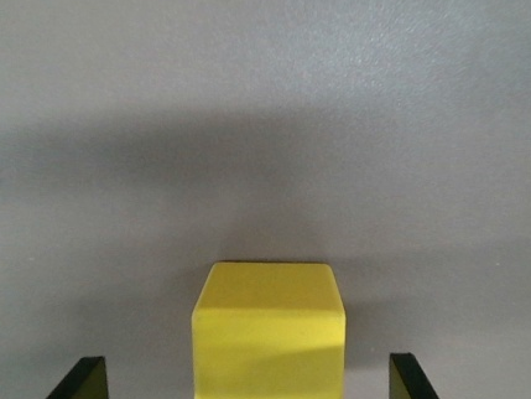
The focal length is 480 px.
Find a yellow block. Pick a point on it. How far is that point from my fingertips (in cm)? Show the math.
Where the fingertips would meet: at (248, 363), depth ≈ 16.4 cm
Yellow block: at (267, 320), depth ≈ 15.7 cm
Ahead = object depth - fingertip depth = 15.7 - 16.4 = -0.7 cm
Right of the fingertips ≈ 0.7 cm
Down from the fingertips ≈ -1.7 cm
Straight-line distance = √(ahead² + right² + down²) = √((-0.7)² + 0.7² + (-1.7)²) = 2.0 cm
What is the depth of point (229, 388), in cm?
16.0
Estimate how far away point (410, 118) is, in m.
0.184
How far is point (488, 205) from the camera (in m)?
0.190
